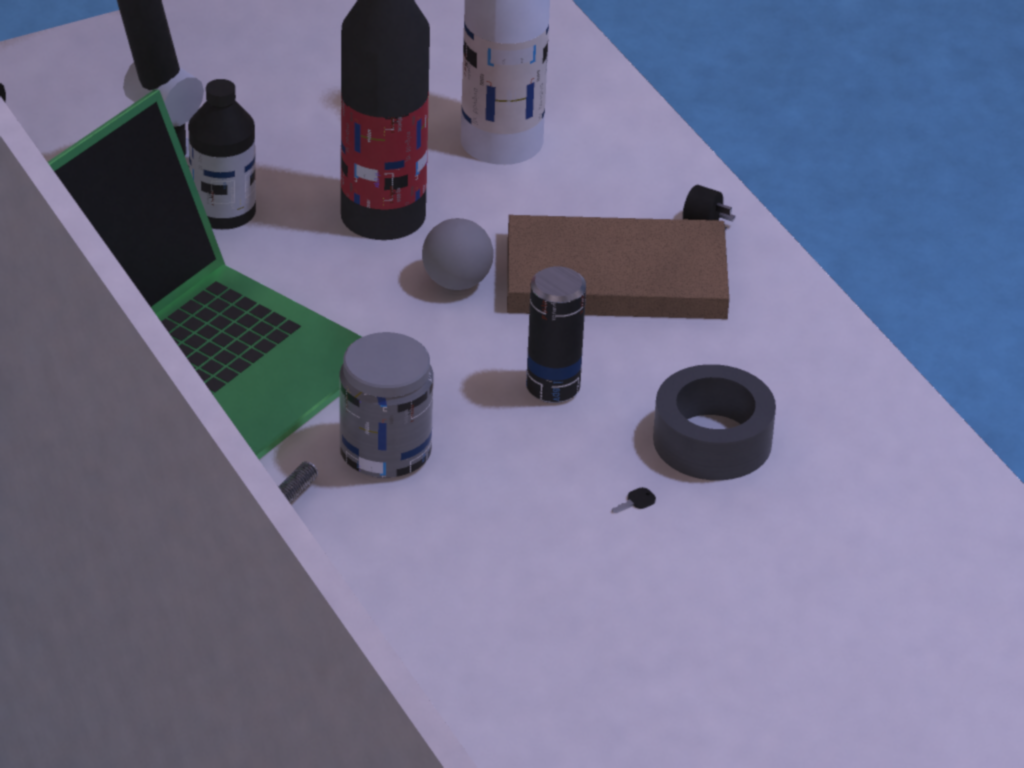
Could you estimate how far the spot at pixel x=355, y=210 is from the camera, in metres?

Roughly 3.77 meters from the viewpoint.

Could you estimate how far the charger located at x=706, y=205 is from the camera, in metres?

Roughly 3.78 meters from the viewpoint.

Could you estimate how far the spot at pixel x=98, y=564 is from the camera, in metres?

Roughly 3.06 meters from the viewpoint.

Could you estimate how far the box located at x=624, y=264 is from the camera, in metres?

Roughly 3.72 meters from the viewpoint.

